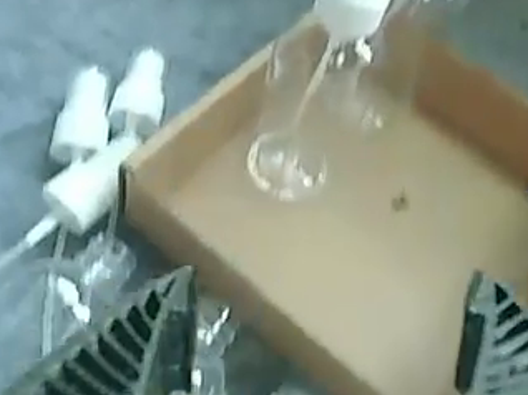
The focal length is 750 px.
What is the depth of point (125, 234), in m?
0.300
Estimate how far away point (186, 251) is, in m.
0.278
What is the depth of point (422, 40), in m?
0.306
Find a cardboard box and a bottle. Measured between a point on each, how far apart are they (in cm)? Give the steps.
Cardboard box: pixel (347, 277), depth ≈ 30.7 cm
Bottle: pixel (326, 53), depth ≈ 25.9 cm
Gap across the image ≈ 8.7 cm
Depth gap = 30.7 − 25.9 = 4.8 cm
Straight-line distance = √(gap across the image² + depth gap²) = √(8.7² + 4.8²) = 9.9 cm
